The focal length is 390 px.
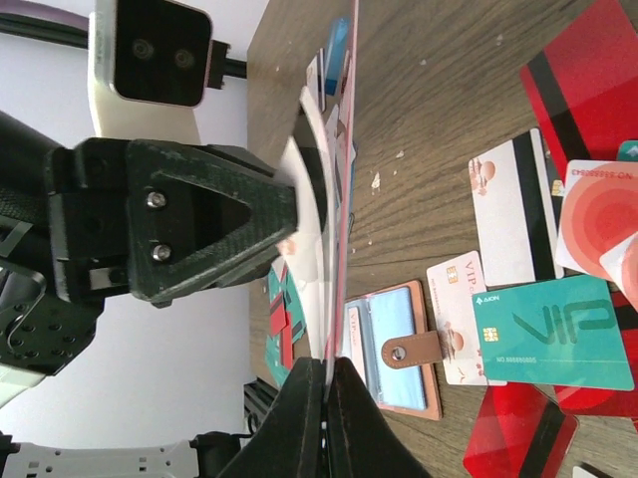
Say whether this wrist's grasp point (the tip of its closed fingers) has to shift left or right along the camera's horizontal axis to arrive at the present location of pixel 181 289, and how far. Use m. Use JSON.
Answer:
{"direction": "left", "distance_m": 0.055}

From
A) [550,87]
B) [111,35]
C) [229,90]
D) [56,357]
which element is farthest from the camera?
[229,90]

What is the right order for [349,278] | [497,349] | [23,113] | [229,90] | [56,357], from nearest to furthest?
1. [497,349]
2. [56,357]
3. [349,278]
4. [23,113]
5. [229,90]

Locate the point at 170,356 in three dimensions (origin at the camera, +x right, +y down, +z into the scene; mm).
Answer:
(-300, 241, 795)

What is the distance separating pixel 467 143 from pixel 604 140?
0.092m

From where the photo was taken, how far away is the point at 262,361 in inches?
28.01

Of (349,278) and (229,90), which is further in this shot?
(229,90)

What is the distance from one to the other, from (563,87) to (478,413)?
7.97 inches

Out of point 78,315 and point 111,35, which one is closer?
point 111,35

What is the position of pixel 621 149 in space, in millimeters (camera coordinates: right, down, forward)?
(139, -41, 176)

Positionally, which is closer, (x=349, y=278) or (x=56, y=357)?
(x=56, y=357)

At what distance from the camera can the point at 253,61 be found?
82.4 cm

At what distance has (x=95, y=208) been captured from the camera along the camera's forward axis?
15.8cm

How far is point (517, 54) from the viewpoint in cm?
23.1

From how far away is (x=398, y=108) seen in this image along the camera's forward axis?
13.46 inches

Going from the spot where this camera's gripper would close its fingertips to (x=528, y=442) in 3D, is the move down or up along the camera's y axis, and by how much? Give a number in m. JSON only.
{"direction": "down", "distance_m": 0.082}

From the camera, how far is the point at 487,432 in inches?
9.65

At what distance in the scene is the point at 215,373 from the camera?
2.712 ft

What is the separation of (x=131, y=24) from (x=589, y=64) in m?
0.214

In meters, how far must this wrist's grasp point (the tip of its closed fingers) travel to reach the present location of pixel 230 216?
0.095

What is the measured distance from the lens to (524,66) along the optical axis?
0.740 ft

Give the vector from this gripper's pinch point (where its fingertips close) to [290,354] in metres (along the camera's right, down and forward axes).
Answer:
(-0.040, 0.134, 0.473)

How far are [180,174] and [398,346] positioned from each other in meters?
0.199

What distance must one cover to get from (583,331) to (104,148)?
235 millimetres

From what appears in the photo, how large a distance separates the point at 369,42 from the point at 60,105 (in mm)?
689

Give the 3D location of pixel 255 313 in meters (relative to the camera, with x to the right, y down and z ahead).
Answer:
(-0.120, 0.145, 0.760)

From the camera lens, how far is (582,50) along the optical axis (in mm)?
196
